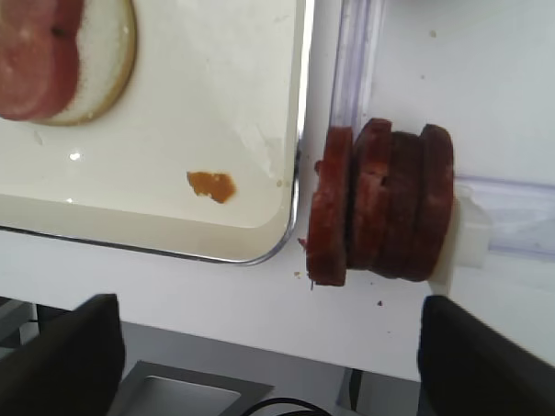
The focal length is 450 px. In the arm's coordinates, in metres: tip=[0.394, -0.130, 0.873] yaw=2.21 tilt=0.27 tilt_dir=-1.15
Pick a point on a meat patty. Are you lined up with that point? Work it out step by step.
Meat patty: at (325, 243)
Going straight down, the gripper lands at: (300, 267)
Error right in the picture: about 0.008 m
Error up in the picture: about 0.011 m
Picture right, in the arm's axes = (cos(yaw), sin(yaw)) = (cos(2.21), sin(2.21)) = (-0.597, 0.803)
Picture up, in the arm's axes = (-sin(yaw), cos(yaw)) = (-0.803, -0.597)
Move = error right * picture right + error up * picture up = 0.008 * (-0.597, 0.803) + 0.011 * (-0.803, -0.597) = (-0.014, 0.000) m
Goal = tip + move = (0.394, -0.130) + (-0.014, 0.000) = (0.380, -0.130) m
Distance to move = sqrt((-0.014)^2 + 0.000^2) = 0.014 m
Lined up (within 0.02 m)? 0.014 < 0.02, so yes
